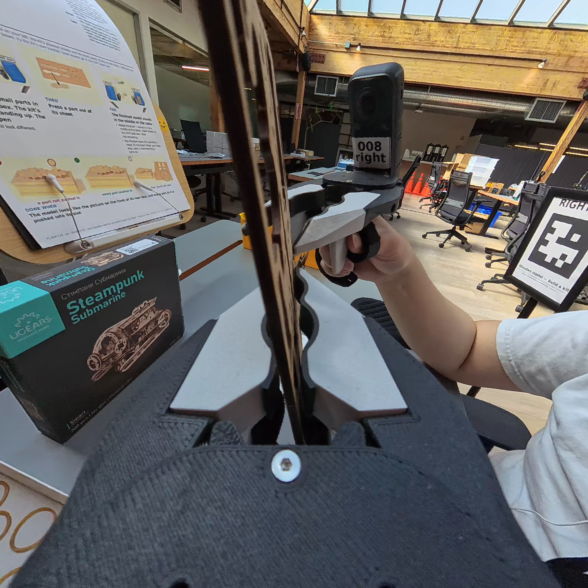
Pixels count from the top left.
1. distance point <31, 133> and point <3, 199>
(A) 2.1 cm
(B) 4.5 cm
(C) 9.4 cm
(C)
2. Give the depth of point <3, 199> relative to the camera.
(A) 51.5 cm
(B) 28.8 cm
(B)
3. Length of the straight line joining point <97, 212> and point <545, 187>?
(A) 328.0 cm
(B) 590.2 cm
(A)
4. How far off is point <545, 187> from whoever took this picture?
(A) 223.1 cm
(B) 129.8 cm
(A)
